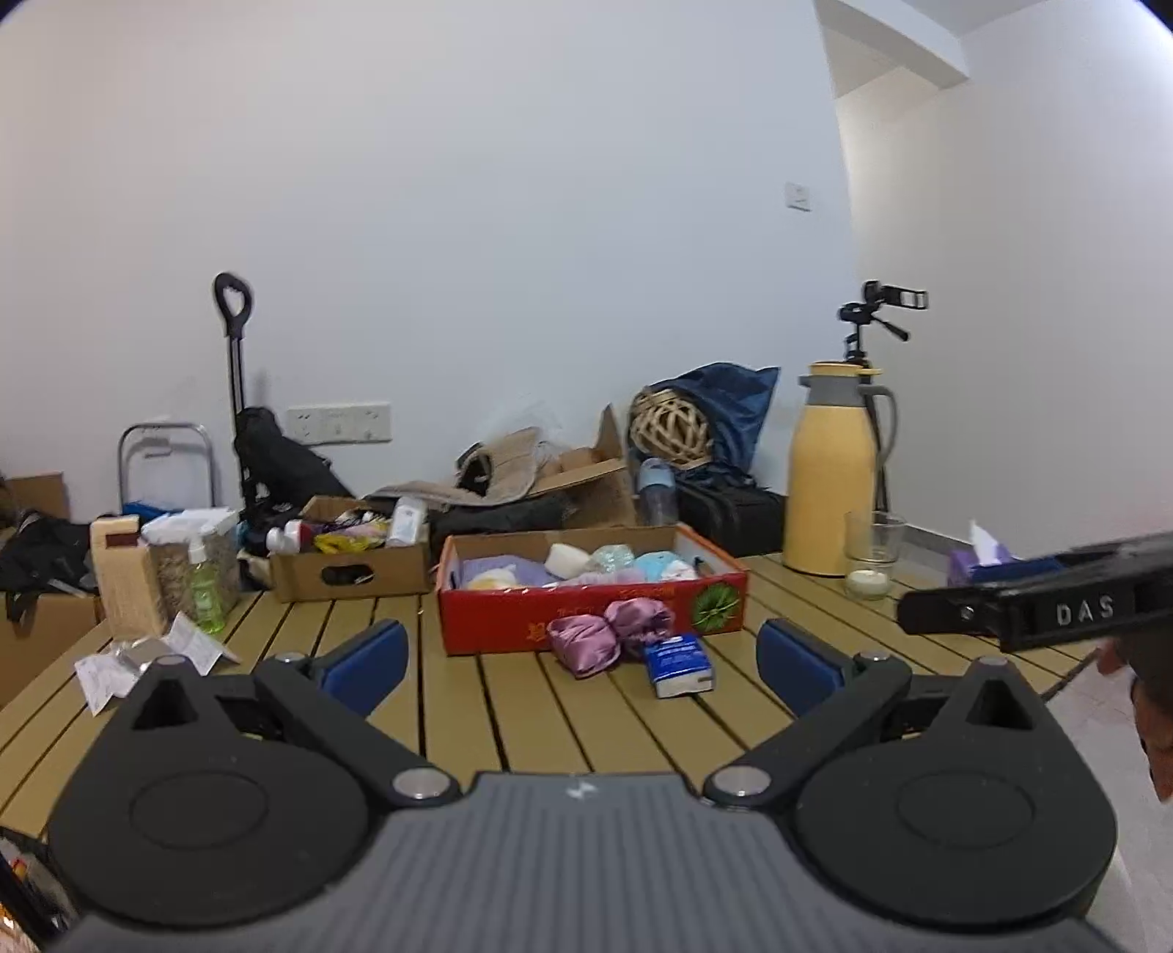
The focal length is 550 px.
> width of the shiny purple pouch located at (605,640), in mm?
62 mm
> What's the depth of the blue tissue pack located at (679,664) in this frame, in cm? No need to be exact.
47 cm
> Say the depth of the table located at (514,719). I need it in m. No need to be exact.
0.42 m
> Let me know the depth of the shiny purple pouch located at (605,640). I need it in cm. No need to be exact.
50 cm
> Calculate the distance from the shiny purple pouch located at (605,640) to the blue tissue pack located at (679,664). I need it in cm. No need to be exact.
7 cm
